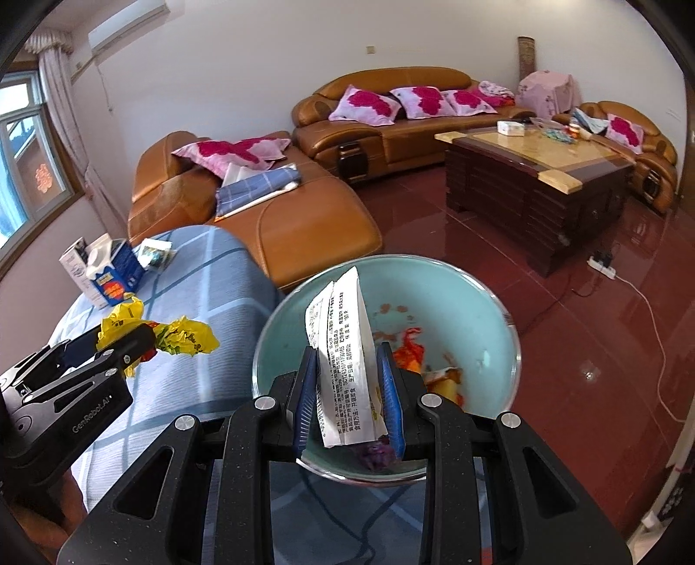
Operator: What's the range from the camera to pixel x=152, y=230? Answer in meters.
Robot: 0.958 m
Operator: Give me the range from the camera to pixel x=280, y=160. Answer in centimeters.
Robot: 158.5 cm
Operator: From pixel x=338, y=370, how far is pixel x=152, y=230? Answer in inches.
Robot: 48.6 in
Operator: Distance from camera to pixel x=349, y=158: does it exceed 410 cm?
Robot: no
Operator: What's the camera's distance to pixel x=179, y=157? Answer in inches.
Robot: 44.1 in
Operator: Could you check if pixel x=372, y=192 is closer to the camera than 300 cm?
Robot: yes
